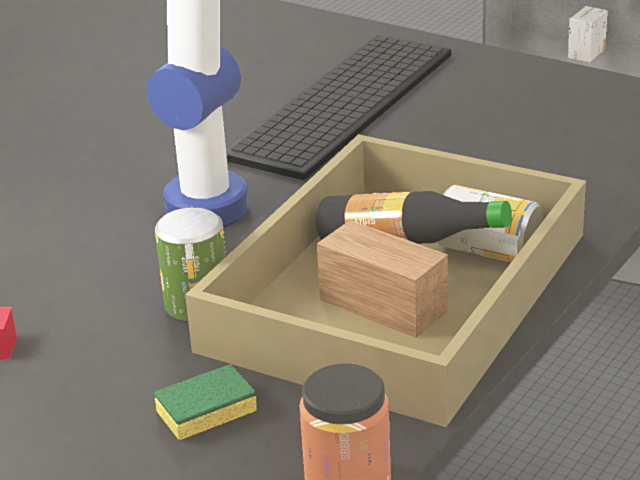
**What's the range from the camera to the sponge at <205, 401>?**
5 feet

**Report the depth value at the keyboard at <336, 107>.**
7 feet

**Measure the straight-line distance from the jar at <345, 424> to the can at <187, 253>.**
1 foot

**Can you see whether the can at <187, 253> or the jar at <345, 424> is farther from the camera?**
the can

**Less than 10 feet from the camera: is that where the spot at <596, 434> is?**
yes

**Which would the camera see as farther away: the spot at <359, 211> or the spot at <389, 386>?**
the spot at <359, 211>

